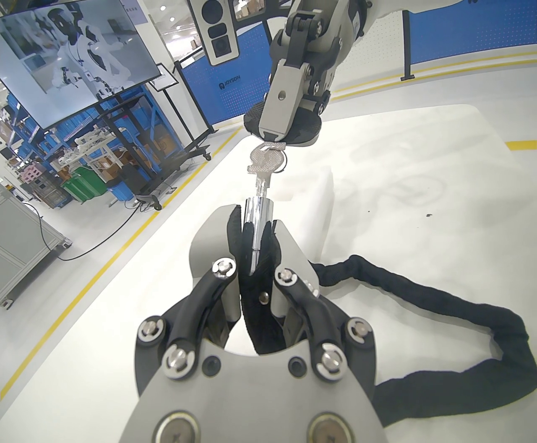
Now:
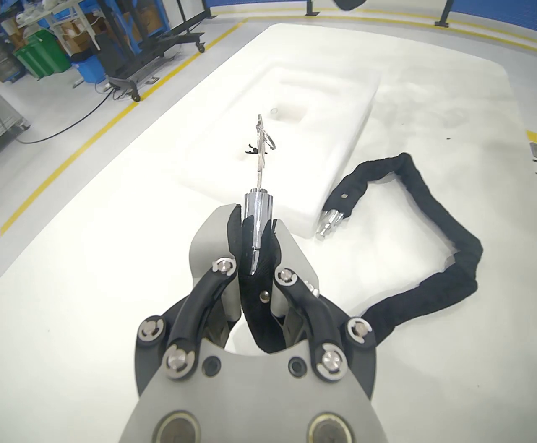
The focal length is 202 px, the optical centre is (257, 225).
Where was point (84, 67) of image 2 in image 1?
[116, 190]
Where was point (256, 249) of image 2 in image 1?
moved
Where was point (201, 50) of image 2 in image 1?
[208, 158]
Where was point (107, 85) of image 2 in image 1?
[135, 201]
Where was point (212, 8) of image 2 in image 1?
[214, 125]
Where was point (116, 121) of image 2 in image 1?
[142, 230]
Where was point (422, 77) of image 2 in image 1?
[384, 151]
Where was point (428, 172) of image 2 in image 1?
[414, 270]
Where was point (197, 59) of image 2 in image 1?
[206, 166]
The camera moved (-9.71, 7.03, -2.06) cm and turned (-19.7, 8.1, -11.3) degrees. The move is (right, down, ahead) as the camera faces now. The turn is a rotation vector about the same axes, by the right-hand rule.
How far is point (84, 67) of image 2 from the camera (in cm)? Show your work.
Match in image 1: (116, 190)
Lens distortion: too large to triangulate
Depth ≈ 203.6 cm
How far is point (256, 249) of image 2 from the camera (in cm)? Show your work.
Match in image 1: it moved, so can't triangulate
Depth ≈ 11.6 cm
